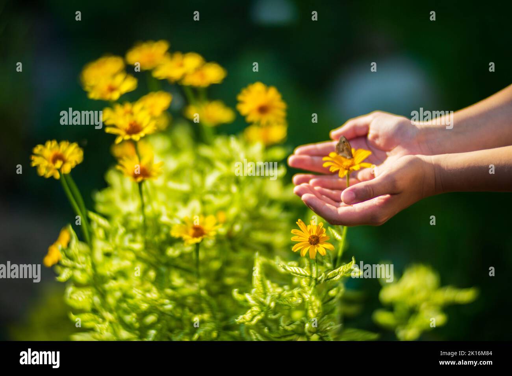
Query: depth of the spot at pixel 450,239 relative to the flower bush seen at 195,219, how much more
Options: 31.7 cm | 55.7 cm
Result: 31.7 cm
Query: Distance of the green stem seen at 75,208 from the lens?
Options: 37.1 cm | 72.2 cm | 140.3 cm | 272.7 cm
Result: 72.2 cm
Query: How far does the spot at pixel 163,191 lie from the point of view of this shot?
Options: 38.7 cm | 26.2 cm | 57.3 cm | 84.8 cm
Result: 84.8 cm
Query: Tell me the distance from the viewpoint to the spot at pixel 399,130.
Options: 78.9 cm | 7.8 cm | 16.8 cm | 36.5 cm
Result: 78.9 cm
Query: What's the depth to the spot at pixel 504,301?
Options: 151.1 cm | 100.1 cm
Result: 100.1 cm
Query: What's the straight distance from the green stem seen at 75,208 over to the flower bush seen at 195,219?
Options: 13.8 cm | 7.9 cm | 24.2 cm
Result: 13.8 cm
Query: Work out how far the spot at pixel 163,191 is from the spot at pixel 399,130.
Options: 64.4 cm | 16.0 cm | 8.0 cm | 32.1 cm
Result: 32.1 cm
